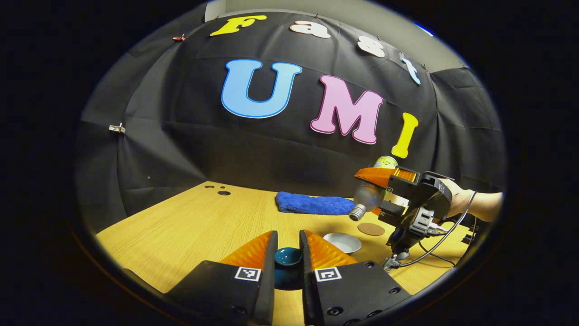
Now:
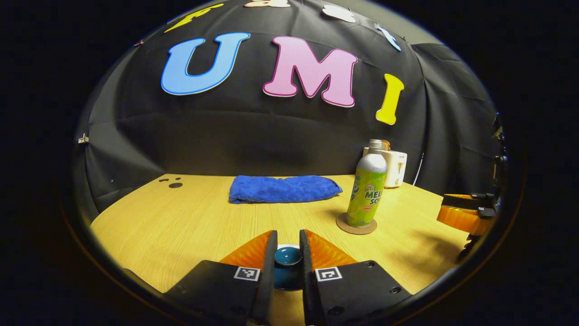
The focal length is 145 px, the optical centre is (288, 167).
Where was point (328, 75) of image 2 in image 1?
[359, 116]
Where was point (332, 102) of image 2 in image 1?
[359, 139]
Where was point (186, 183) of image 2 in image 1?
[233, 192]
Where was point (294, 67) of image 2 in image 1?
[335, 107]
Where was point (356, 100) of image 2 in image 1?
[378, 138]
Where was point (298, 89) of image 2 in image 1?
[336, 128]
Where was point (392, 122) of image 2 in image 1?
[405, 156]
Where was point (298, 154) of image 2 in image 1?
[328, 178]
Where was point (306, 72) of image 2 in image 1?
[343, 113]
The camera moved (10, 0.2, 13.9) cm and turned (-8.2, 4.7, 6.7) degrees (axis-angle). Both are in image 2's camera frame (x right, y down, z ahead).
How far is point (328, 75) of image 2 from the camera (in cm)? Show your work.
Same point in image 1: (359, 116)
Lens distortion: too large to triangulate
Depth ≈ 42.3 cm
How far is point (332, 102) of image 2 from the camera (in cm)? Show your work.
Same point in image 1: (359, 139)
Lens distortion: too large to triangulate
Depth ≈ 46.9 cm
